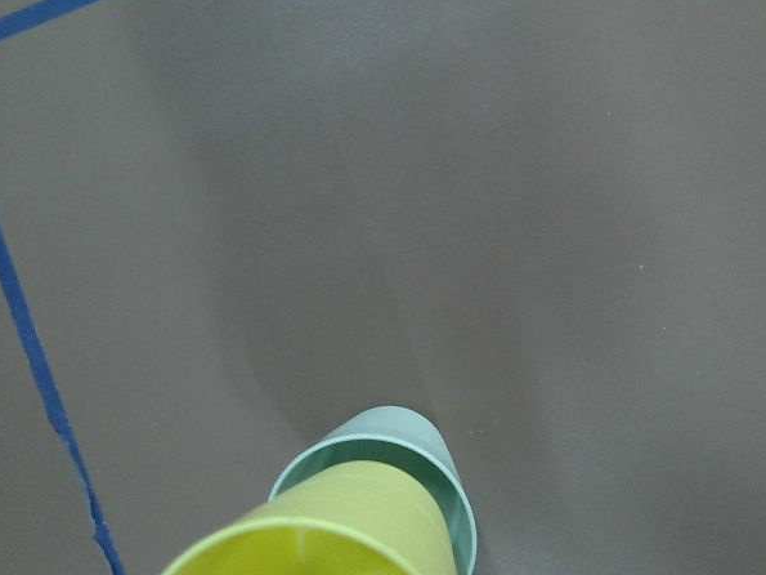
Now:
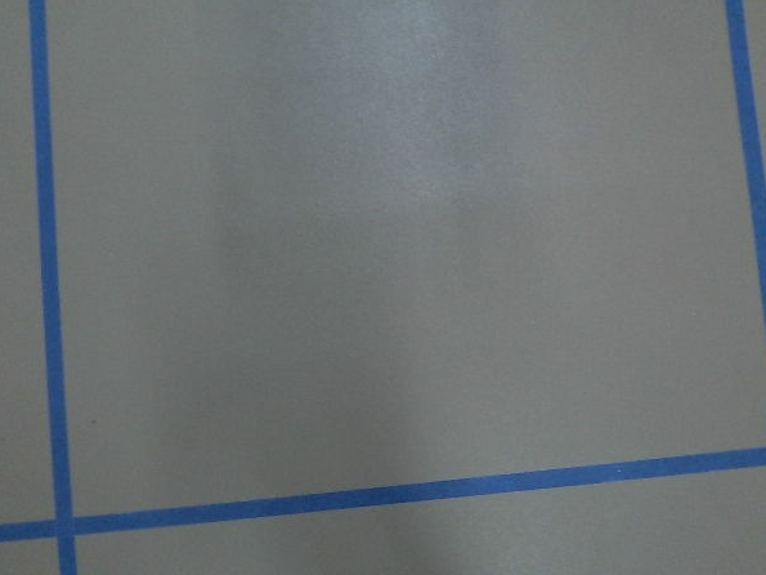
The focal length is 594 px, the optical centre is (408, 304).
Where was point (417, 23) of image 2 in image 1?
out of view
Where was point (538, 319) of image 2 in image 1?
out of view
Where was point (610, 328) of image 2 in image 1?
out of view
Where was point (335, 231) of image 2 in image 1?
out of view
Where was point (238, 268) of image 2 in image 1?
out of view
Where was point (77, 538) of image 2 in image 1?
out of view
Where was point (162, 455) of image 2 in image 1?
out of view
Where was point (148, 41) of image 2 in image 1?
out of view
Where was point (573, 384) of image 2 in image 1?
out of view
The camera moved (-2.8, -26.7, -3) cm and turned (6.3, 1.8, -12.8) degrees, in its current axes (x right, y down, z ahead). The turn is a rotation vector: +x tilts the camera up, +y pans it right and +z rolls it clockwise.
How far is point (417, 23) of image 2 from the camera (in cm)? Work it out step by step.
Same point in image 1: out of view, so can't triangulate
Depth by eye ≈ 34.1 cm
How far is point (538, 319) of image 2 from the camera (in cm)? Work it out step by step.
Same point in image 1: out of view, so can't triangulate
Depth by eye ≈ 33.2 cm
